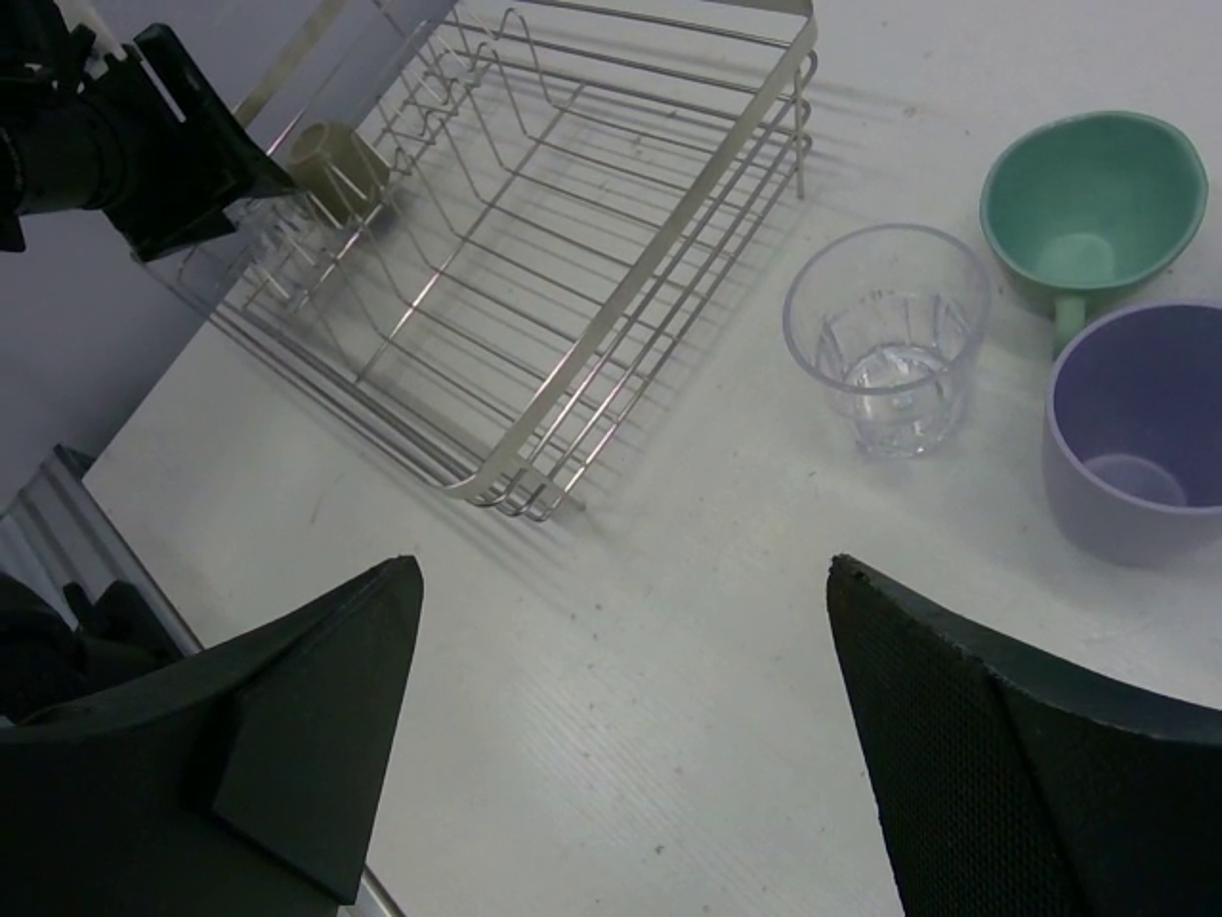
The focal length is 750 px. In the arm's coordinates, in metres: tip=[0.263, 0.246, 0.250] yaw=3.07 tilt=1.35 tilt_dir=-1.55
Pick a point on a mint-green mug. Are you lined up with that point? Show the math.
Mint-green mug: pixel (1093, 201)
Going straight down, the gripper lands at: (822, 715)
Offset right in the image ≈ 0.159 m
Offset up in the image ≈ 0.224 m
Image right, in the arm's axes = (cos(yaw), sin(yaw)) = (cos(3.07), sin(3.07)) = (-0.997, 0.072)
Image up, in the arm's axes = (-sin(yaw), cos(yaw)) = (-0.072, -0.997)
Move = offset right × image right + offset up × image up = 0.159 × (-0.997, 0.072) + 0.224 × (-0.072, -0.997) = (-0.175, -0.212) m
Goal = tip + move = (0.263, 0.246) + (-0.175, -0.212) = (0.088, 0.034) m
Length of the move = √((-0.175)² + (-0.212)²) = 0.275 m
Lined up (within 0.02 m)? 0.275 ≥ 0.02, so no
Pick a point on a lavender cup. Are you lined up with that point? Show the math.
Lavender cup: pixel (1127, 430)
Going straight down, the gripper lands at: (822, 715)
Offset right in the image ≈ 0.144 m
Offset up in the image ≈ 0.104 m
Image right, in the arm's axes = (cos(yaw), sin(yaw)) = (cos(3.07), sin(3.07)) = (-0.997, 0.072)
Image up, in the arm's axes = (-sin(yaw), cos(yaw)) = (-0.072, -0.997)
Move = offset right × image right + offset up × image up = 0.144 × (-0.997, 0.072) + 0.104 × (-0.072, -0.997) = (-0.151, -0.093) m
Goal = tip + move = (0.263, 0.246) + (-0.151, -0.093) = (0.112, 0.153) m
Length of the move = √((-0.151)² + (-0.093)²) = 0.177 m
Lined up (within 0.02 m)? 0.177 ≥ 0.02, so no
